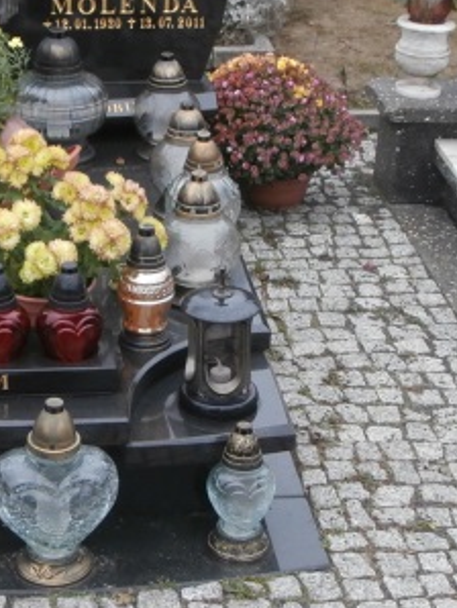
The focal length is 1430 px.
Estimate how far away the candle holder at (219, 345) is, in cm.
265.2
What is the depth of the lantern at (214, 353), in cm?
265.2
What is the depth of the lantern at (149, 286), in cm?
276.1
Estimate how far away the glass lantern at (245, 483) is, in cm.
266.6
